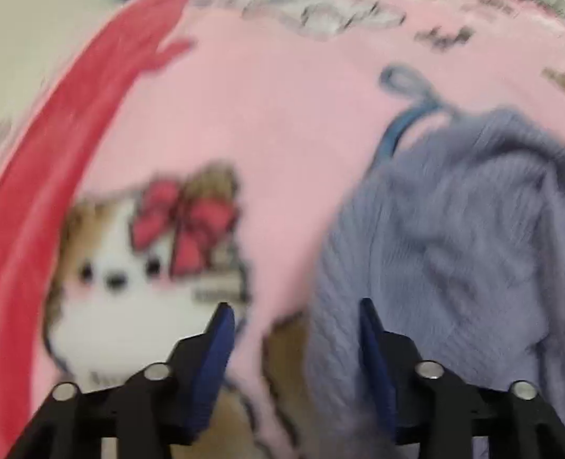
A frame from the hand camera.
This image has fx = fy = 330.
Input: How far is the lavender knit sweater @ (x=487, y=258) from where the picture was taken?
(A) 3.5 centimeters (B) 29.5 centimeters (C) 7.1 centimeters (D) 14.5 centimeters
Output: (D)
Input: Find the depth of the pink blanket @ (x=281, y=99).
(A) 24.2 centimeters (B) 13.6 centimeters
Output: (A)
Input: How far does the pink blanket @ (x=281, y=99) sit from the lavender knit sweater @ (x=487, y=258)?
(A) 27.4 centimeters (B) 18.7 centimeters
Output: (B)
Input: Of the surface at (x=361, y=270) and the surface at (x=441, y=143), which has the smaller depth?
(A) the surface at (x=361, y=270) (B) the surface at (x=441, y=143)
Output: (A)
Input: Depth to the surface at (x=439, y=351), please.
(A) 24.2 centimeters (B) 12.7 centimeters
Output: (B)
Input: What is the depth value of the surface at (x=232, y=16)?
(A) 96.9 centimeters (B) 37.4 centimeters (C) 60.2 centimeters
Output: (B)
